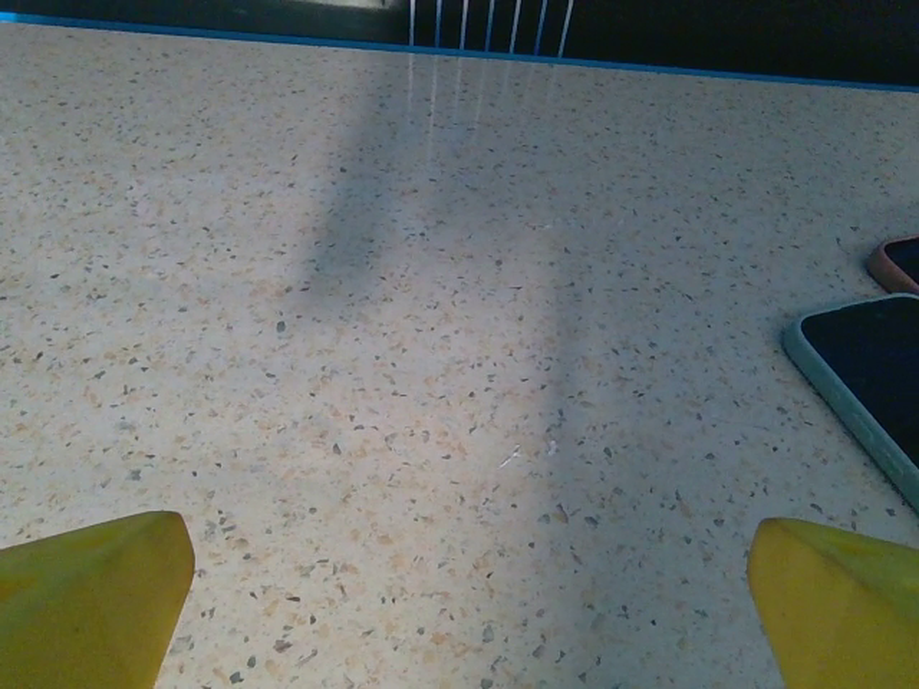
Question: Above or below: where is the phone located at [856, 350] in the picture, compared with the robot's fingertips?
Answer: above

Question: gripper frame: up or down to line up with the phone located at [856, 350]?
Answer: down

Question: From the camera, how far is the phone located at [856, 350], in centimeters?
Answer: 21.6

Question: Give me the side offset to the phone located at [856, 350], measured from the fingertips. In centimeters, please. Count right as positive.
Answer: +15.1

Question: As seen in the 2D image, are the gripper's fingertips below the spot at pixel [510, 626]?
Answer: no

